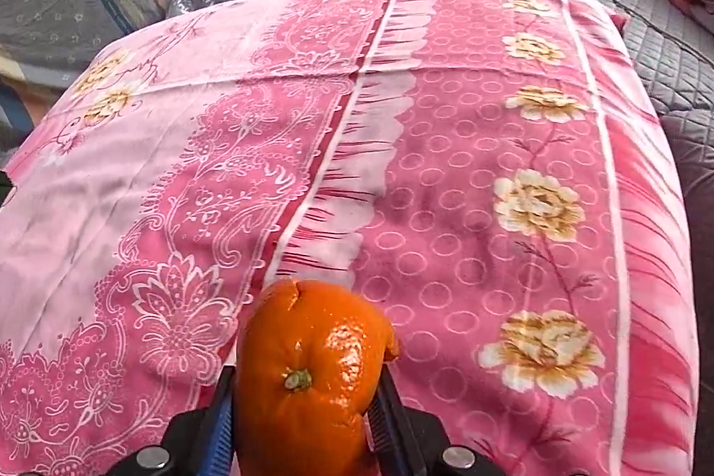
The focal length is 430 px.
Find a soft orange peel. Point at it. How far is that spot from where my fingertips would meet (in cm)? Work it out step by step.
Where the fingertips would meet: at (309, 386), depth ≈ 12.9 cm
Soft orange peel: at (307, 393), depth ≈ 9.5 cm
Forward = object depth − fingertip depth = 9.5 − 12.9 = -3.4 cm
Right of the fingertips ≈ -0.1 cm
Down from the fingertips ≈ -0.8 cm
Straight-line distance = √(forward² + right² + down²) = √((-3.4)² + (-0.1)² + (-0.8)²) = 3.5 cm
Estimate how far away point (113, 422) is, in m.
0.207
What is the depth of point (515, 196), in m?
0.203
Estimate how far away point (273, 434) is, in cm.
9.3
